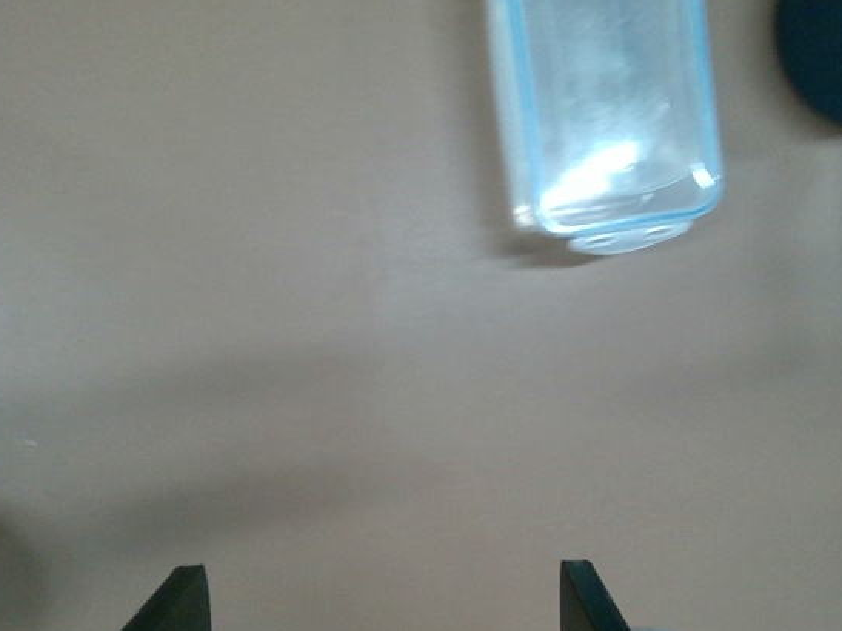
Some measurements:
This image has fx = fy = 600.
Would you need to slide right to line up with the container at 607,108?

Yes

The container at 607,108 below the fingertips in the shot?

No

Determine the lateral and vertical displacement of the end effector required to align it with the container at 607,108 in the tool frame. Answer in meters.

Right: 0.141 meters / up: 0.204 meters

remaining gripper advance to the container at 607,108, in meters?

About 0.278 meters

